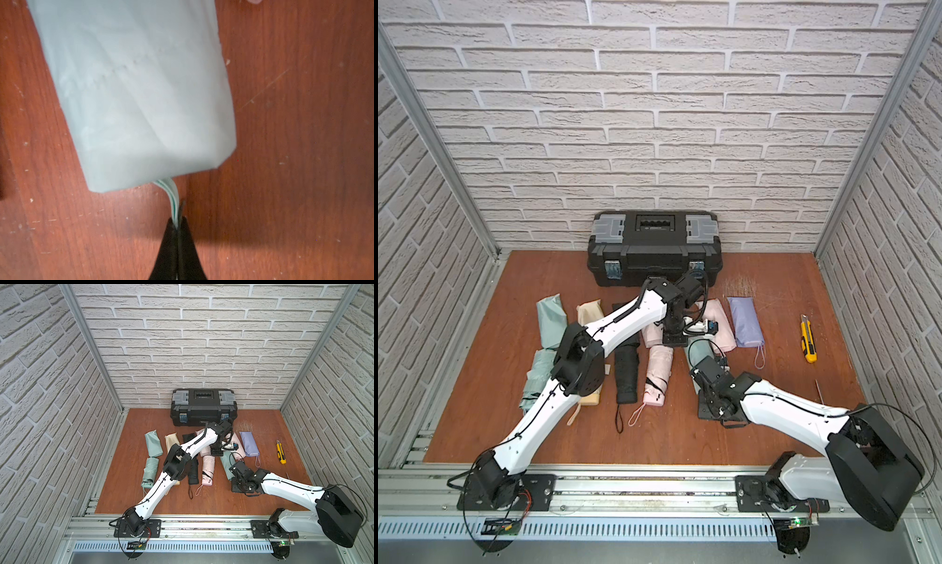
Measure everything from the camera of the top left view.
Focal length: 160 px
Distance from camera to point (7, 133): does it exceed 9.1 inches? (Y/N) N.
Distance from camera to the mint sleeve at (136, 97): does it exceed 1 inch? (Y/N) Y.
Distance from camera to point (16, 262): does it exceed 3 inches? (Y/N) Y.
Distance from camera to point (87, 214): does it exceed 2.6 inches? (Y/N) Y.
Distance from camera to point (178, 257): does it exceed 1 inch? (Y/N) Y.
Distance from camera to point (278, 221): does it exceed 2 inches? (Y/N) Y.
